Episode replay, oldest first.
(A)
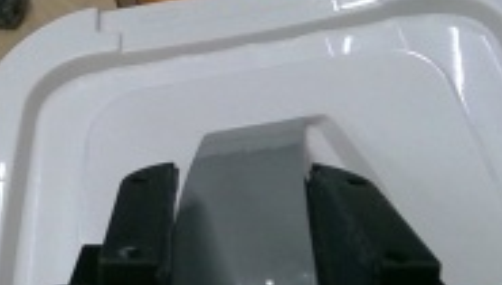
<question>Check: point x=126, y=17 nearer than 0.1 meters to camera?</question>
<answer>no</answer>
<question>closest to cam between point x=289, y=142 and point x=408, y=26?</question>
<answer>point x=289, y=142</answer>
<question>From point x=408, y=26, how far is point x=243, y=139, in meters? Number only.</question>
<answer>0.078</answer>
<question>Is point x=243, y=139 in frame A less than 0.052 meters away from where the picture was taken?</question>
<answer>no</answer>
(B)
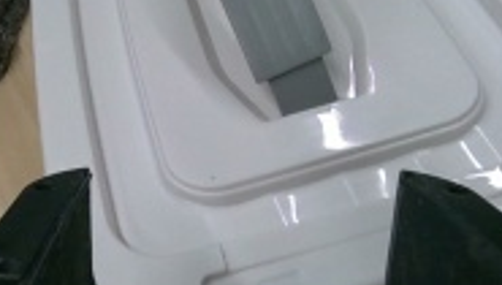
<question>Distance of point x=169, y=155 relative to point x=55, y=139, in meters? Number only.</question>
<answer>0.038</answer>
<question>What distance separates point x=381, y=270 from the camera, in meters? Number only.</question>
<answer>0.149</answer>
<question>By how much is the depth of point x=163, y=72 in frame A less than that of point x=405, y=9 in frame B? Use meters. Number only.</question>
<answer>0.032</answer>
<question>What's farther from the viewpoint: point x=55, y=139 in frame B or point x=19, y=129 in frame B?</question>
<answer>point x=19, y=129 in frame B</answer>
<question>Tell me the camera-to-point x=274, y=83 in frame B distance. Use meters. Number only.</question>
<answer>0.178</answer>
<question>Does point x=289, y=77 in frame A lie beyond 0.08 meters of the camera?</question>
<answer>yes</answer>
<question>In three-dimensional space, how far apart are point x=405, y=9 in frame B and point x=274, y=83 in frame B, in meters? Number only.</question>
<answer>0.057</answer>
